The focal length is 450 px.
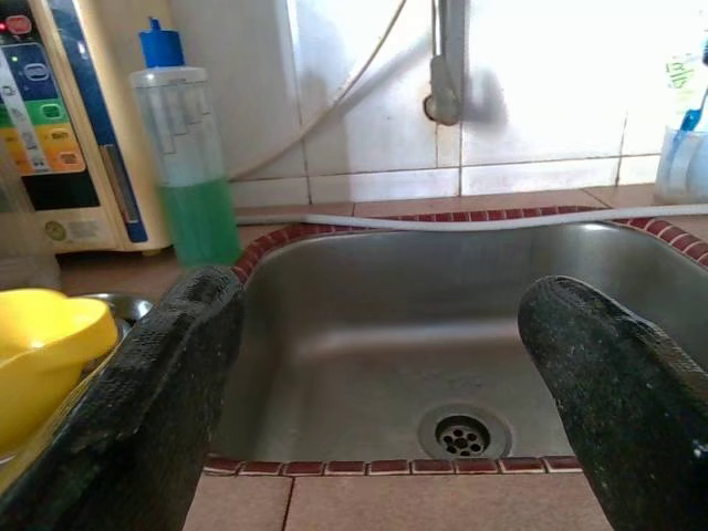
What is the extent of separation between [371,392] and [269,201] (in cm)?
26.0

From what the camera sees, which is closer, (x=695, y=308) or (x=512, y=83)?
(x=695, y=308)

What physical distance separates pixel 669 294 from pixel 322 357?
34.1 cm

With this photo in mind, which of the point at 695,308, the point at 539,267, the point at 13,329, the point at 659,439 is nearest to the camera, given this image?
the point at 659,439

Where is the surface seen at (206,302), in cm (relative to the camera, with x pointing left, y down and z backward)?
(2.7, 0.7, -8.1)

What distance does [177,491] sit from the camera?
0.069 meters

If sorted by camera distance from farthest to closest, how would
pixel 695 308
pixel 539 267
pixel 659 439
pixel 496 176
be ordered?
pixel 496 176 > pixel 539 267 > pixel 695 308 > pixel 659 439

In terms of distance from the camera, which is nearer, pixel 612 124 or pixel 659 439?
pixel 659 439

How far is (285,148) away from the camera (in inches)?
20.62

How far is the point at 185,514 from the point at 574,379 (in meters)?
0.072

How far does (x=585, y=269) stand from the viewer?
1.518 ft

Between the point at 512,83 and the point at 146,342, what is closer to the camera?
the point at 146,342

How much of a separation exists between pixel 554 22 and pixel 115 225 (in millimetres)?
482

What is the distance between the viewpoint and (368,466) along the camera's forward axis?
0.638 ft

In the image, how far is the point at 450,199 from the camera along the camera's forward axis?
52.5cm

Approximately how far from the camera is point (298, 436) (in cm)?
40.9

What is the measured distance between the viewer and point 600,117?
0.502 m

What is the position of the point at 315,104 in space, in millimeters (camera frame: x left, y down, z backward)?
(46, -183, -504)

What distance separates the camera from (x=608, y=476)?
0.073 meters

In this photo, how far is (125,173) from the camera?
0.367 m

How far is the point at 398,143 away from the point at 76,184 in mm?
329

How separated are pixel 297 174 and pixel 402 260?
17.0 centimetres

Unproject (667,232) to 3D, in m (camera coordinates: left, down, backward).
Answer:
(-0.284, -0.029, -0.402)
